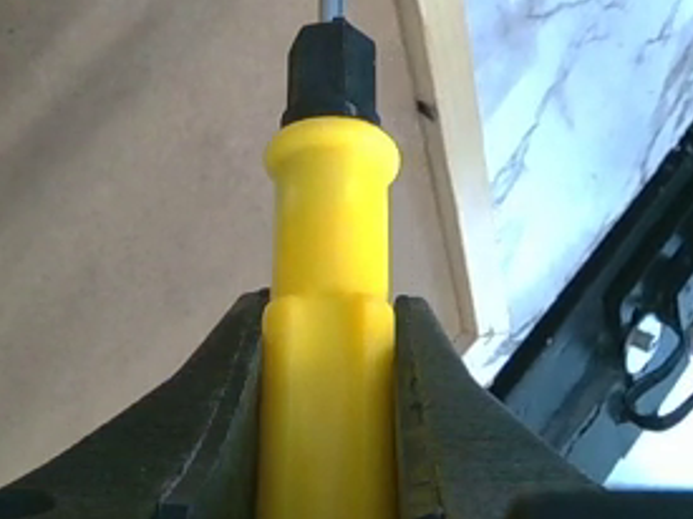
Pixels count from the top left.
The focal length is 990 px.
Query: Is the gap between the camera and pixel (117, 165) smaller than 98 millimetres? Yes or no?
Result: No
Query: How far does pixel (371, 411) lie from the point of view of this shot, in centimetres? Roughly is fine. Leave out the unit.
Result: 10
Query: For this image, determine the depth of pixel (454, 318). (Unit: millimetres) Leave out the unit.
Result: 310
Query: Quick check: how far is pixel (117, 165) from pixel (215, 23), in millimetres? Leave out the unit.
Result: 33
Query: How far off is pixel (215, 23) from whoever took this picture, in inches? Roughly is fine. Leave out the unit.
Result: 7
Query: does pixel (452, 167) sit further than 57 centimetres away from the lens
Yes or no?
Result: No
